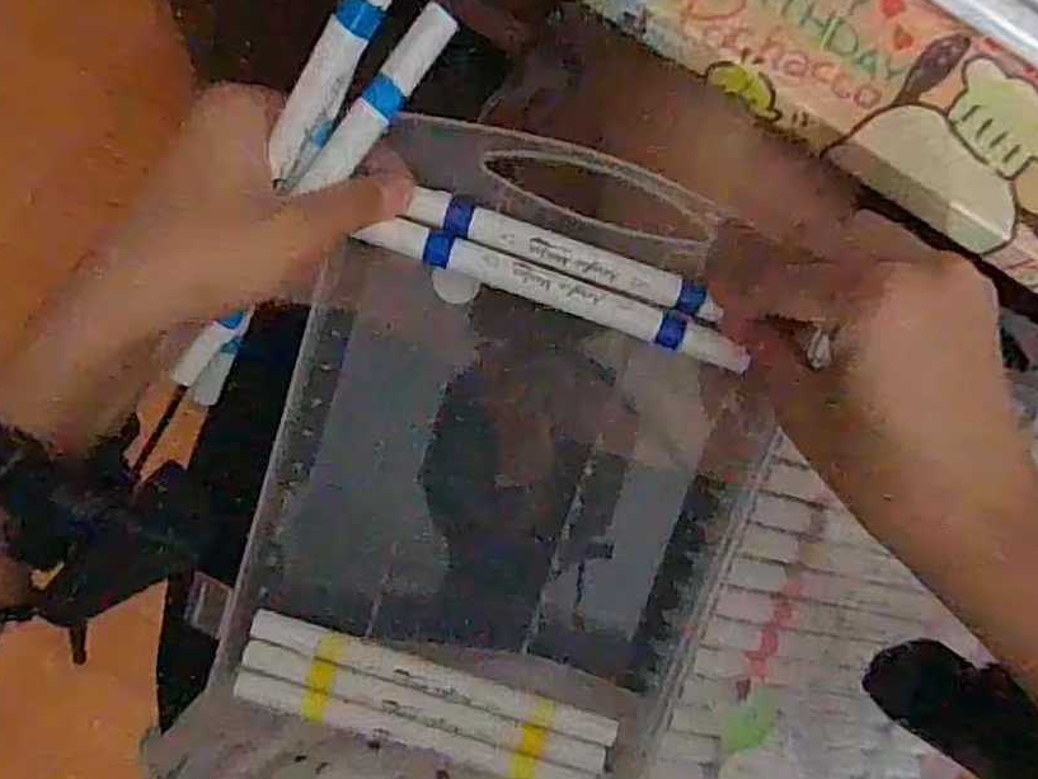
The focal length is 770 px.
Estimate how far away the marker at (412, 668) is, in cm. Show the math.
Opposite edges: (252, 622), (617, 733)
True size parallel to the image plane ≈ 16.6 cm
Apparent size = √((617 − 252)² + (733 − 622)²) = 382 px
Distance from the camera = focal length × true size / apparent size = 770 × 16.6 / 382 = 33.5 cm
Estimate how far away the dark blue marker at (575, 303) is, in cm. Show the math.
Opposite edges: (368, 226), (747, 358)
True size parallel to the image plane ≈ 15.5 cm
Apparent size = √((747 − 368)² + (358 − 226)²) = 401 px
Distance from the camera = focal length × true size / apparent size = 770 × 15.5 / 401 = 29.8 cm
